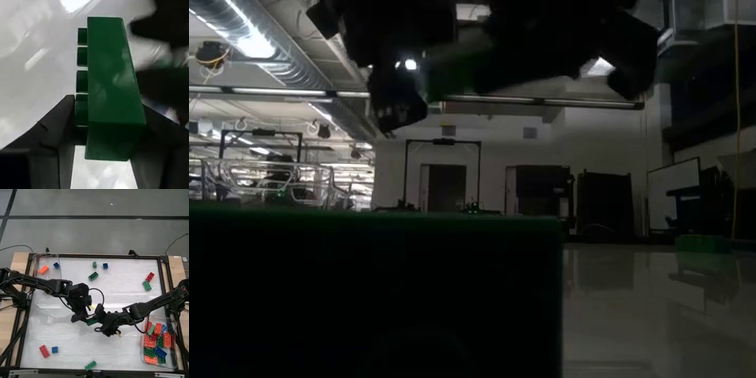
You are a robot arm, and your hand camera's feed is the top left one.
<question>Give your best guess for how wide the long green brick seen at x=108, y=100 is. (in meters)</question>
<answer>0.019</answer>
